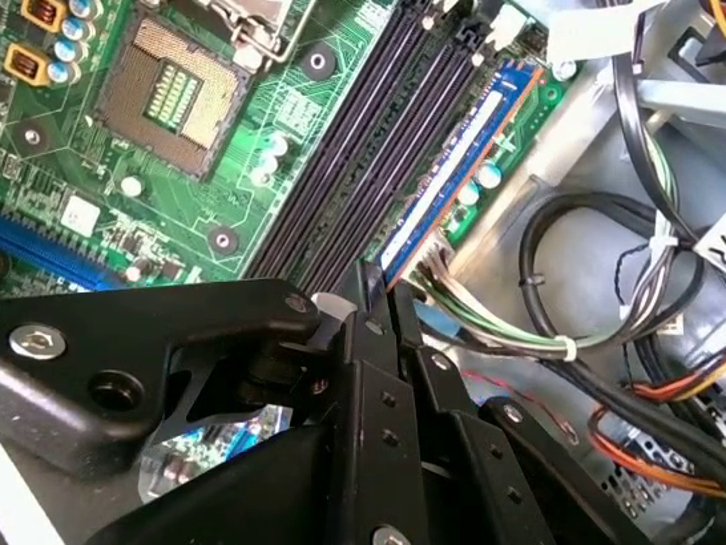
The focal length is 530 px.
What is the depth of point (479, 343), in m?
0.200
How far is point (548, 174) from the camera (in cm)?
20.4
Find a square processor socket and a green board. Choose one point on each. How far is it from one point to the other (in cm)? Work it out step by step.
Square processor socket: at (172, 97), depth ≈ 18.3 cm
Green board: at (80, 160), depth ≈ 19.2 cm
Difference in the image plane ≈ 4.2 cm
Depth difference = 19.2 - 18.3 = 0.9 cm
Total distance = sqrt(difference in the image plane^2 + depth difference^2) = sqrt(4.2^2 + 0.9^2) = 4.3 cm
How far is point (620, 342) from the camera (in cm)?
17.6
